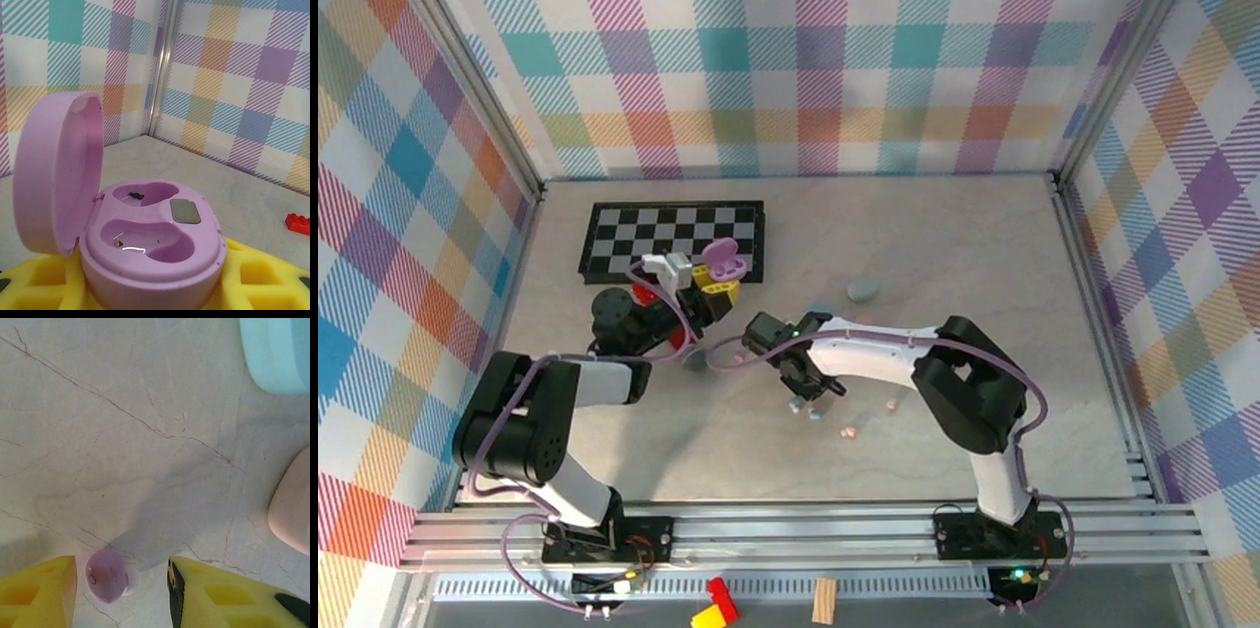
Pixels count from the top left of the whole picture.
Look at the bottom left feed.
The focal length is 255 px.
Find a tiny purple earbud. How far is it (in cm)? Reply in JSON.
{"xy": [107, 575], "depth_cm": 9.2}
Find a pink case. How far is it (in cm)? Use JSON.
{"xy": [302, 502], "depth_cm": 12.2}
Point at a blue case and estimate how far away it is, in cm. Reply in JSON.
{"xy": [286, 351], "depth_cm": 8.7}
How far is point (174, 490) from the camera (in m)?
0.11
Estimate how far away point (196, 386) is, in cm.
10.3
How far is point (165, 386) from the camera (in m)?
0.10
